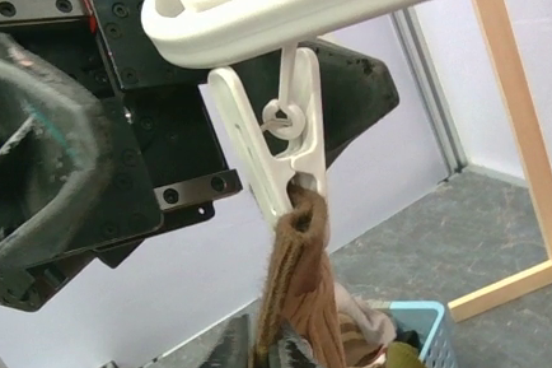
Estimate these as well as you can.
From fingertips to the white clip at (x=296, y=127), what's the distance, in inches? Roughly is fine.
about 3 inches
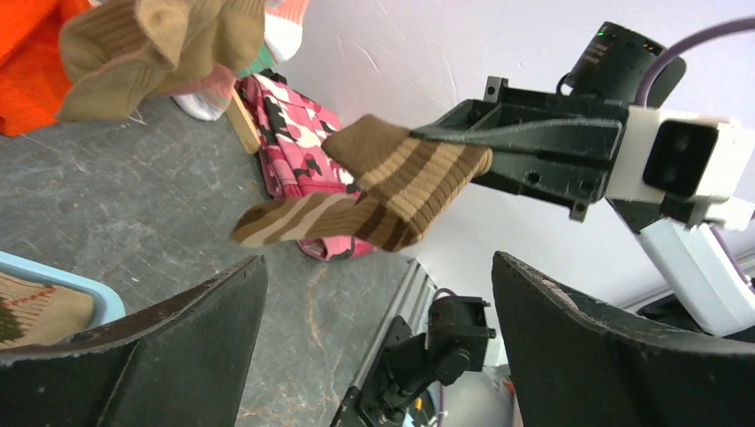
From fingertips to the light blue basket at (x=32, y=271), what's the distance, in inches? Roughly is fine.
about 7 inches
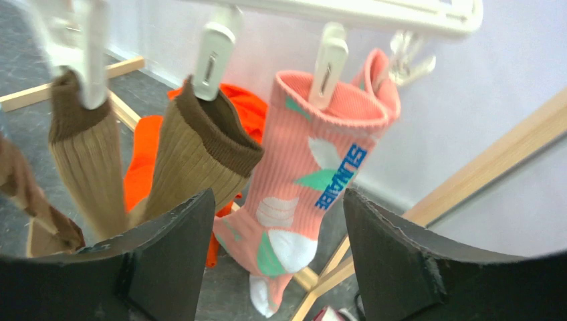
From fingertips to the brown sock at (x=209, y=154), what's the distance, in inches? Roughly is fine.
about 3 inches
